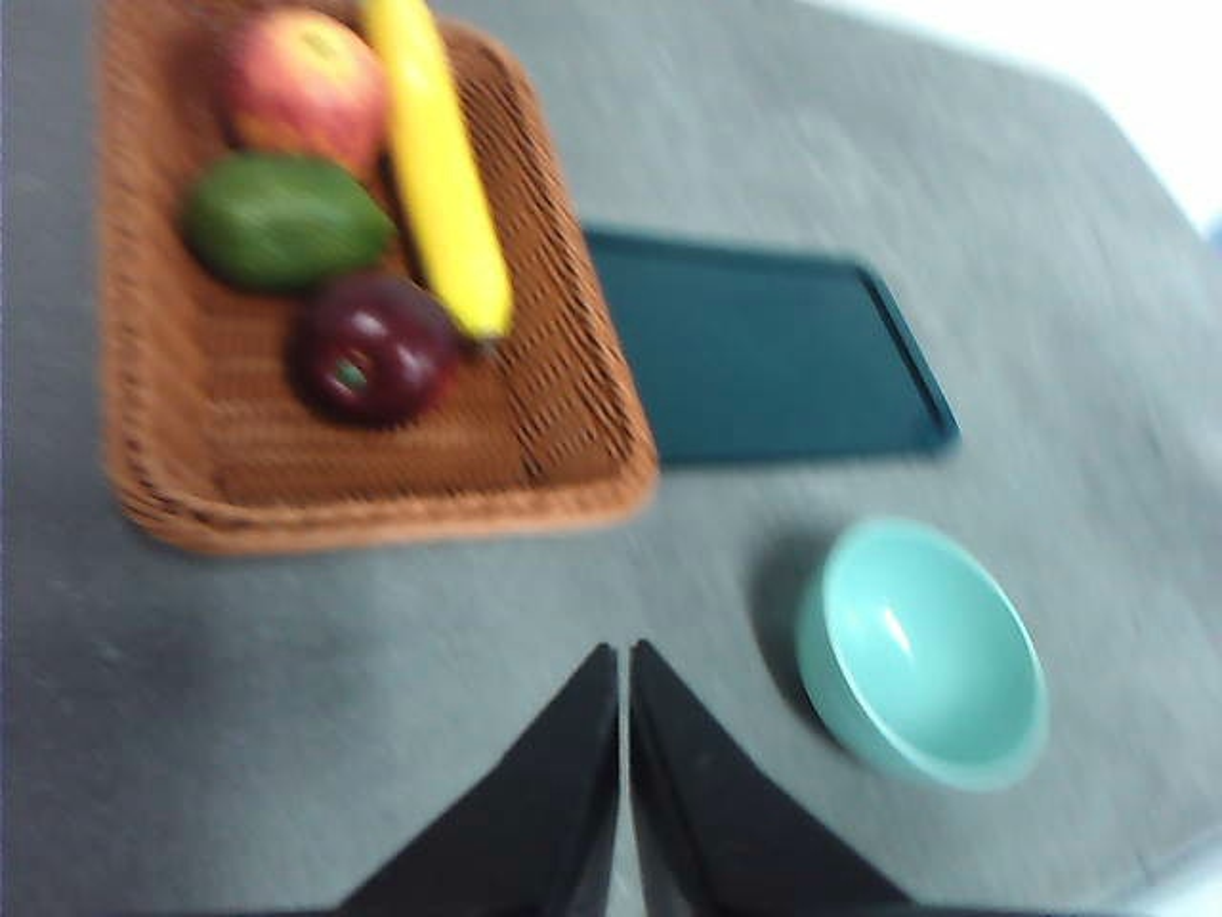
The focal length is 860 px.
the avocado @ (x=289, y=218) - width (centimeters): 6
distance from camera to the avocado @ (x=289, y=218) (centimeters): 34
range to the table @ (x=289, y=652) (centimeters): 32
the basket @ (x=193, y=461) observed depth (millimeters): 311
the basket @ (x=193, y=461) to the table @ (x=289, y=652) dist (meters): 0.08
